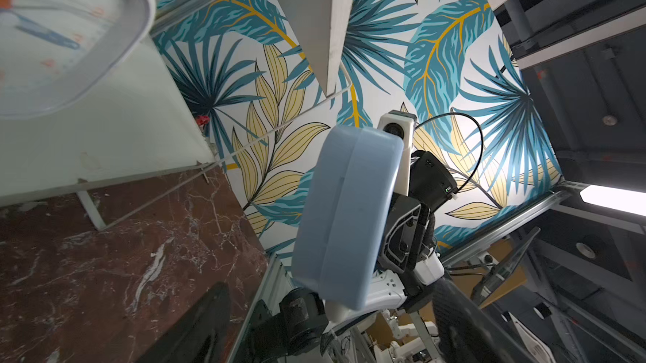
1. Is the gripper more to the left than the white clock at (67,10) is?
nope
2. What advance is still needed to bring the fingertips level with the white clock at (67,10) in centimeters? Just the number.
5.7
